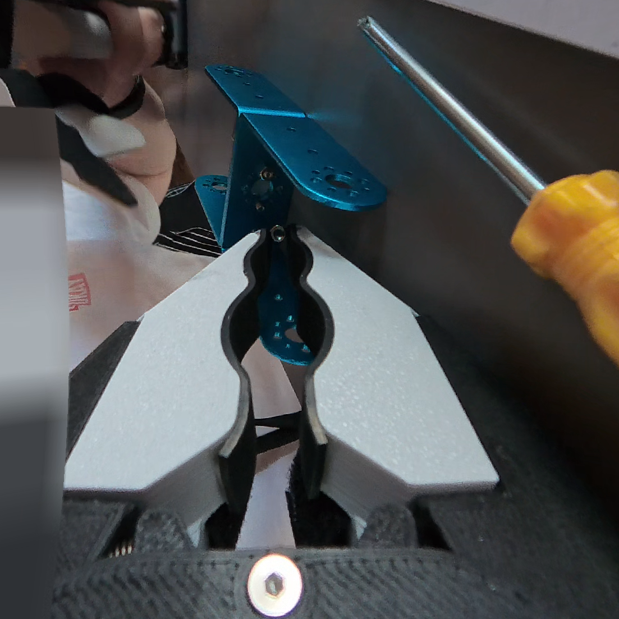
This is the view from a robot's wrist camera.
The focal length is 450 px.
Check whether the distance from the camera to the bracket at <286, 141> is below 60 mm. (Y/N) N
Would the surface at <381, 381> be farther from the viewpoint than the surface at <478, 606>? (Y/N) Y
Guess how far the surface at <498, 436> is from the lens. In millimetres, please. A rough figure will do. 75 mm
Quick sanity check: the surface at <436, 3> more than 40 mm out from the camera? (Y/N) Y
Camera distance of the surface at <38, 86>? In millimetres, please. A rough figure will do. 190 mm
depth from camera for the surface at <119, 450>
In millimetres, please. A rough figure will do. 69 mm
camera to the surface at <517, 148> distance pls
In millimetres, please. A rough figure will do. 83 mm
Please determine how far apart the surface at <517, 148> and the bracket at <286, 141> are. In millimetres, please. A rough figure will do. 69 mm
